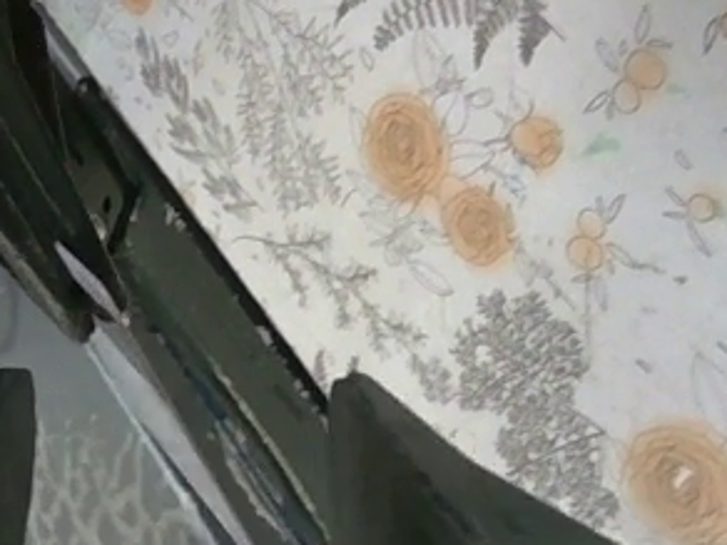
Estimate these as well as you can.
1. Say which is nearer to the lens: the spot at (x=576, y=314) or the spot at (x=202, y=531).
the spot at (x=576, y=314)
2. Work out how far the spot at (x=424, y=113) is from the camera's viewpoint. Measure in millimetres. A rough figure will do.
389 mm
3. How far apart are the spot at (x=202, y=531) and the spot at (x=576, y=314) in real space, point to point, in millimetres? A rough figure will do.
257 mm
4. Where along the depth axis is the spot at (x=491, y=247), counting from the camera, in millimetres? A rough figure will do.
381 mm
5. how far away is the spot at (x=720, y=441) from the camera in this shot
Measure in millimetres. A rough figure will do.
340 mm
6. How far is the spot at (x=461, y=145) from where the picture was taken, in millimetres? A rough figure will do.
380 mm
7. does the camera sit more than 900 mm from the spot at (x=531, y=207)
no
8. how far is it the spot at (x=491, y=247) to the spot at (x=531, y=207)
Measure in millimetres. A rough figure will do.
22 mm
